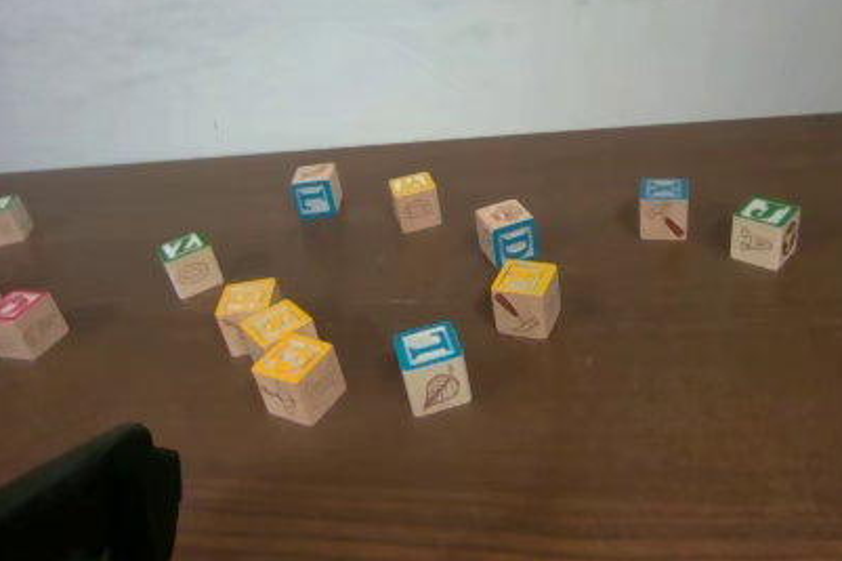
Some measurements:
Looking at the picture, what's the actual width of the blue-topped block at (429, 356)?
3.1 cm
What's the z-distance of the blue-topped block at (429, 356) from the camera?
33.2 cm
